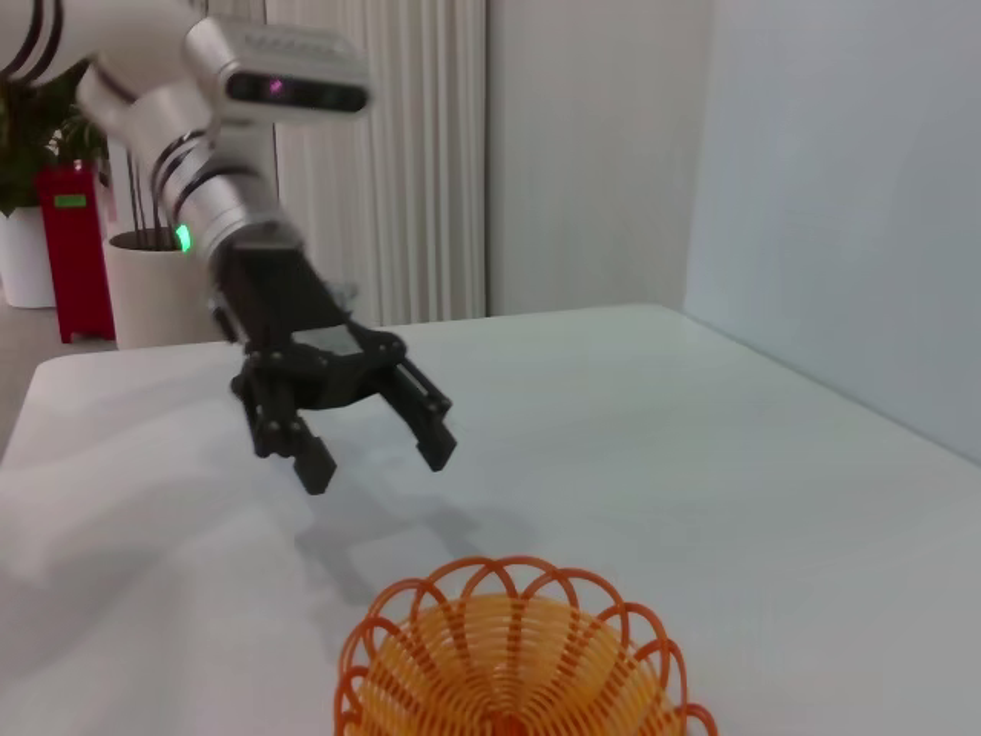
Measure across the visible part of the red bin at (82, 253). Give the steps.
True size ~ 53.3 cm
Opposite edges: (65, 164), (84, 338)
Apparent size = sqrt((84 - 65)**2 + (338 - 164)**2) = 175 px
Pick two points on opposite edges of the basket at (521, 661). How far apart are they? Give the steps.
True size ~ 12.4 cm
Opposite edges: (344, 646), (678, 646)
Apparent size = 678 - 344 = 334 px
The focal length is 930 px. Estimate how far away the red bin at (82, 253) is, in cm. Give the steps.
Depth = focal length * true size / apparent size = 930 * 53.3 / 175 = 283.3 cm
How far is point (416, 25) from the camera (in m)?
1.447
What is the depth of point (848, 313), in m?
0.726
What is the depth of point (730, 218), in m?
0.871
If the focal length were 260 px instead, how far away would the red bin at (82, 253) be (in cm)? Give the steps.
Depth = focal length * true size / apparent size = 260 * 53.3 / 175 = 79.2 cm
